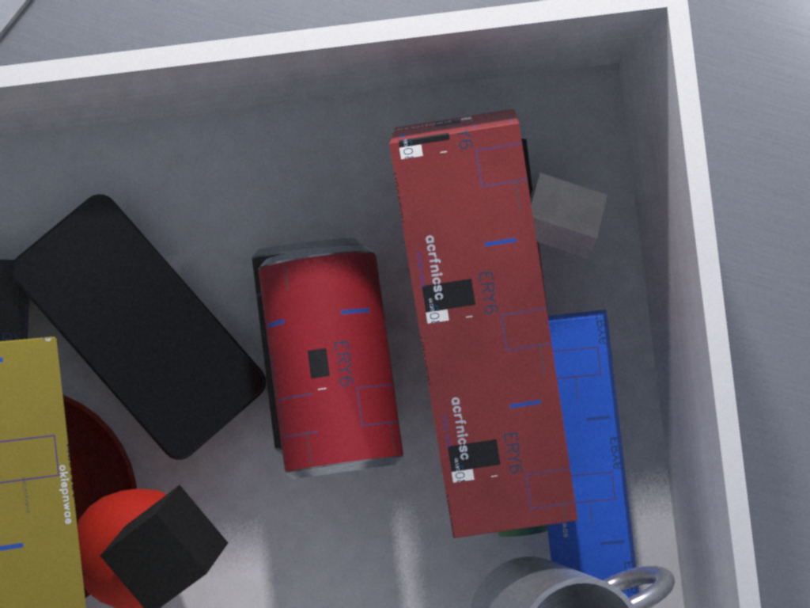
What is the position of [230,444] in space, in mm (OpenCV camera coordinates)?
(-106, 86, 1164)

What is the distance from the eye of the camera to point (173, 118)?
1.164 meters

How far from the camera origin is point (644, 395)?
1164mm

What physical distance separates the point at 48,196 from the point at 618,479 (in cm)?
38.6

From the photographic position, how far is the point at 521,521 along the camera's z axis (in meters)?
1.005

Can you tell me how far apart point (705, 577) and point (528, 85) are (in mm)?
317

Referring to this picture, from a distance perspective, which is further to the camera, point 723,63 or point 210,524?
point 723,63

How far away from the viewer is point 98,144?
116.4cm

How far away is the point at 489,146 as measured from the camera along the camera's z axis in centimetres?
96.7

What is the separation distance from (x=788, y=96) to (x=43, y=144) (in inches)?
17.93

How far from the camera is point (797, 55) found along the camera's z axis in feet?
3.830

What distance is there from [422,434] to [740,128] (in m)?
0.269

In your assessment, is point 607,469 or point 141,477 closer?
point 607,469

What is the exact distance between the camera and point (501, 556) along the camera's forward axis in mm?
1164

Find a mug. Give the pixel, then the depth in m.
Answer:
(550, 576), 1.003 m

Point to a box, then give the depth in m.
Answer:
(483, 322), 0.985 m

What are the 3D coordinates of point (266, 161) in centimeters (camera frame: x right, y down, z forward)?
(-8.4, -8.7, 116.4)

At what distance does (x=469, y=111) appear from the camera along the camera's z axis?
3.820ft

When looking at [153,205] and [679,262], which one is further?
[153,205]
